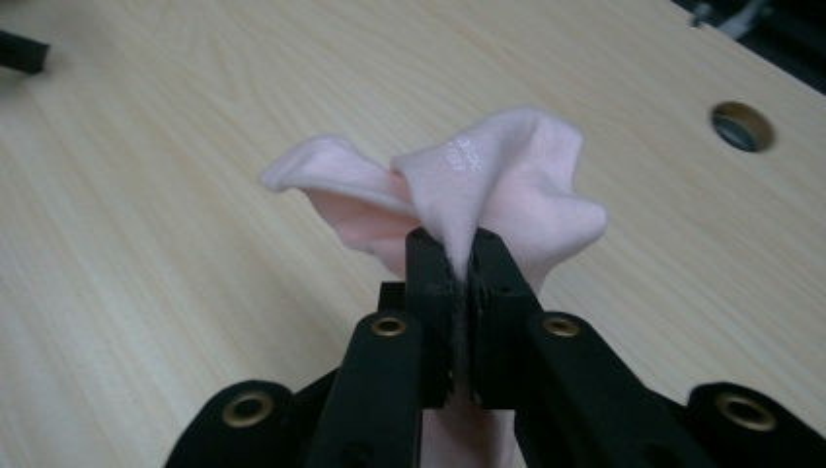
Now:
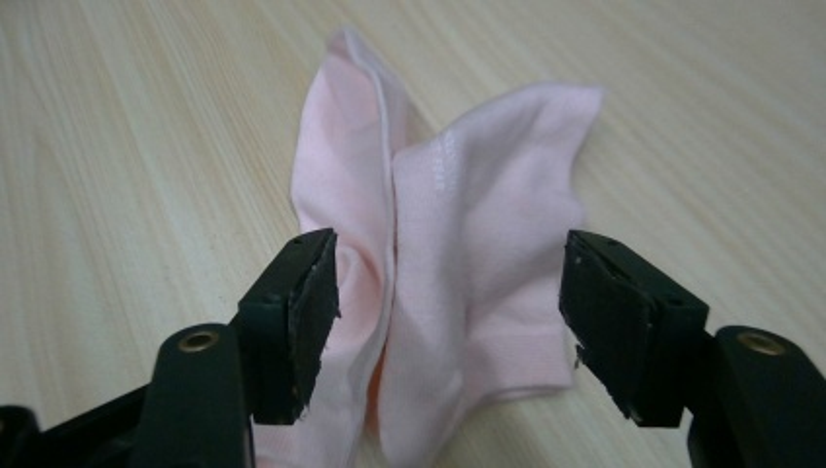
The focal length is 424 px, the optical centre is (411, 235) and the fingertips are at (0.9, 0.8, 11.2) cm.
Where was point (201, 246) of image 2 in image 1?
[136, 322]
